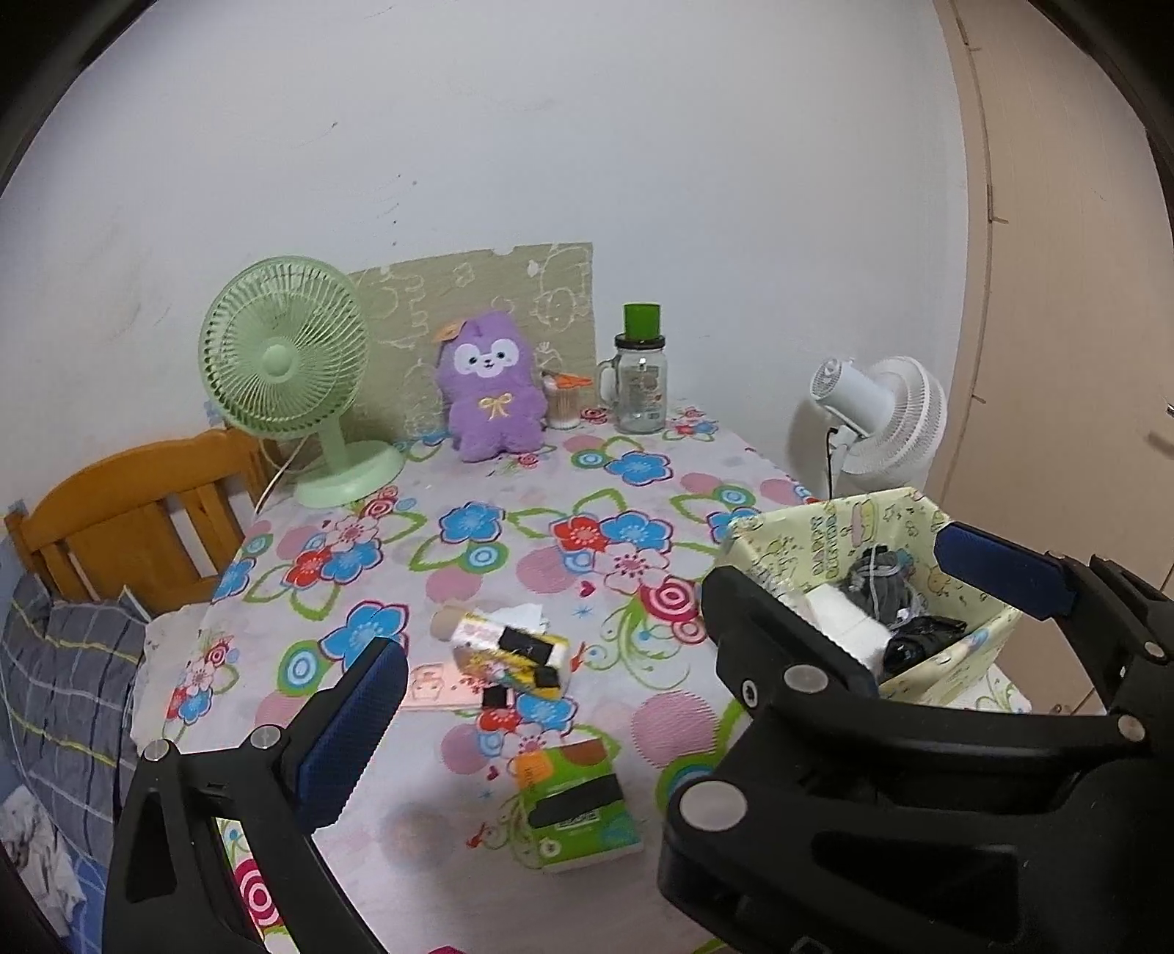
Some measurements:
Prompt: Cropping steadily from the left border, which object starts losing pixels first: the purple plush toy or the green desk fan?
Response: The green desk fan.

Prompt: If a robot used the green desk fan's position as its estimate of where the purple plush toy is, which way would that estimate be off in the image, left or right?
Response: Left.

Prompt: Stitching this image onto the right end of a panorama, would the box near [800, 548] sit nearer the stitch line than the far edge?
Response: No.

